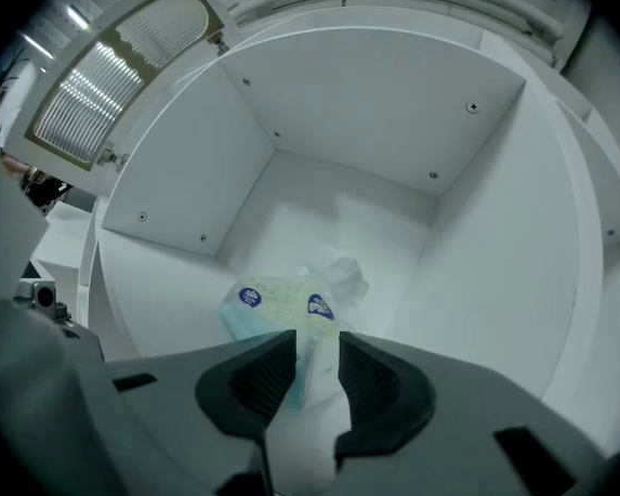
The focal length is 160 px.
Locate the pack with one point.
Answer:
(282, 302)

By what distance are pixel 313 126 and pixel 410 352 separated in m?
0.328

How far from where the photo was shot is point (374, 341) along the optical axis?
0.285ft

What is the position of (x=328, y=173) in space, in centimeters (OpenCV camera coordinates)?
(3.7, -15.4, 32.4)

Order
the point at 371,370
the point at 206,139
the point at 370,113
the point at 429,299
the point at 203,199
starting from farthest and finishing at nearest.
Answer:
the point at 203,199
the point at 206,139
the point at 370,113
the point at 429,299
the point at 371,370

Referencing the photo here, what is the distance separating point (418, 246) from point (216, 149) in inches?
15.68

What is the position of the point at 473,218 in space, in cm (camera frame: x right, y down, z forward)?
(16.3, -3.2, 11.9)

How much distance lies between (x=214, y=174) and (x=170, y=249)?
15.7 centimetres

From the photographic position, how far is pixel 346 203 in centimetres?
30.2

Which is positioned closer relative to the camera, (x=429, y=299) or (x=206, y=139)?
(x=429, y=299)

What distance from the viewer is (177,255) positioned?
0.244 meters

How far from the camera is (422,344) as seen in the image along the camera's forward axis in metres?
0.122

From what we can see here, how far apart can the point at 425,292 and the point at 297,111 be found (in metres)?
0.335

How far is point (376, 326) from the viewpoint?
0.818 ft

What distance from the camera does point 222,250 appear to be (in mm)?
367

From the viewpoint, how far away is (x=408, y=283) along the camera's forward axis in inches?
9.68

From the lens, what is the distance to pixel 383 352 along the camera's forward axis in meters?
0.070

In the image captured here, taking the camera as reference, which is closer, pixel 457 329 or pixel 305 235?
pixel 457 329
